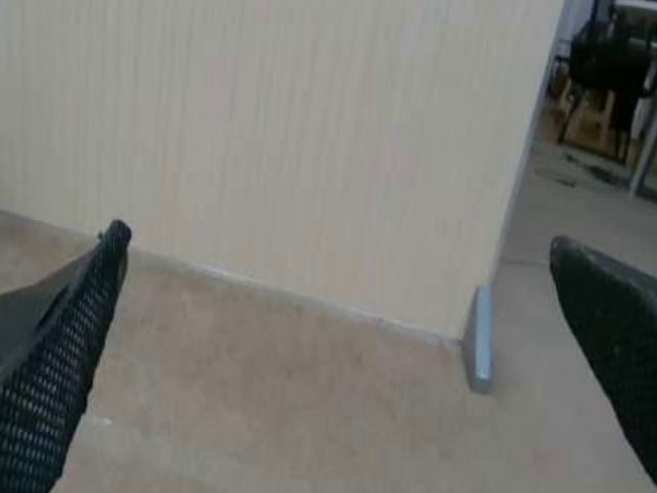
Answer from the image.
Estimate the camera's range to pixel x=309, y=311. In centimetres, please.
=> 105
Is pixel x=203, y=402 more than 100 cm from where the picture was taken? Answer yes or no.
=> No
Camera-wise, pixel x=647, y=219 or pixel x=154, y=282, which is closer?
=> pixel x=154, y=282
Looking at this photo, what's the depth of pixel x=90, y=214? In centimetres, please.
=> 104
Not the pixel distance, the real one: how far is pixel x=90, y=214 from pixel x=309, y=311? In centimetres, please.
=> 49
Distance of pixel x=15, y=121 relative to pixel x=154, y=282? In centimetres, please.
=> 38
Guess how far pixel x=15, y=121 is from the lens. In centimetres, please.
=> 99
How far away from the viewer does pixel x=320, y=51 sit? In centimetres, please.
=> 95
